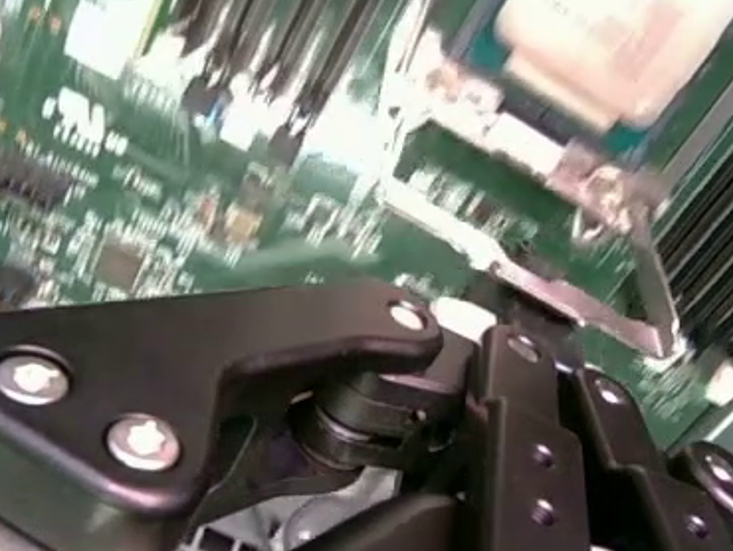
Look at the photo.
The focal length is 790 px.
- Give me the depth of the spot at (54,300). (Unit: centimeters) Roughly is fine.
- I'd estimate 23 cm.
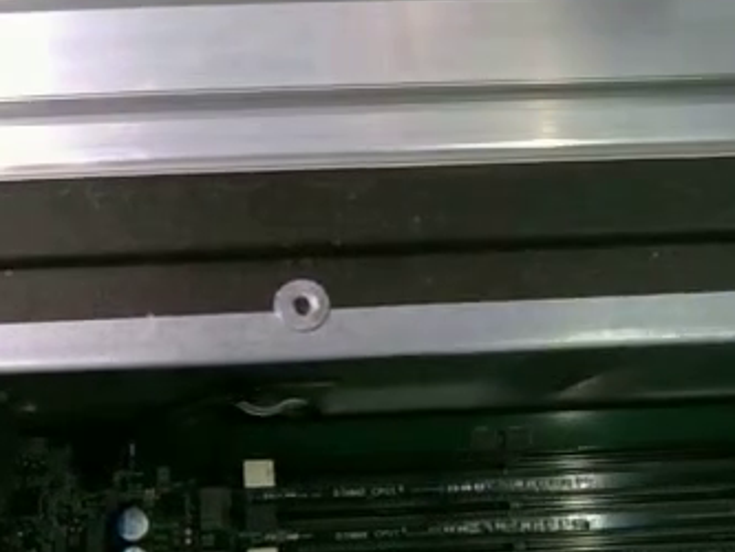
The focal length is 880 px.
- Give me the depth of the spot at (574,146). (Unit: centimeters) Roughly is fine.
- I'd estimate 28 cm.
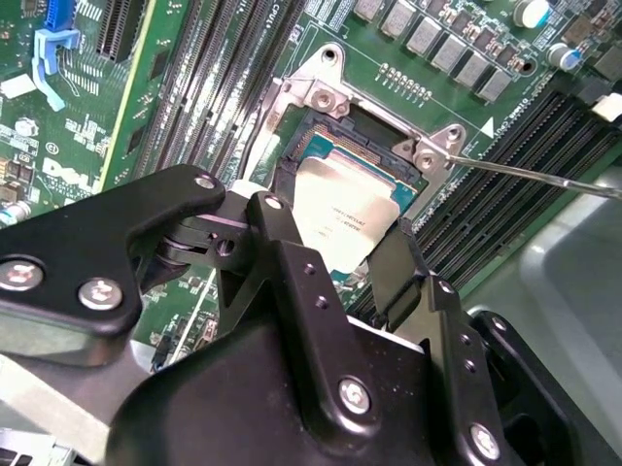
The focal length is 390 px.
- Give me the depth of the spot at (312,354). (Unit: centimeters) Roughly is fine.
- I'd estimate 7 cm.
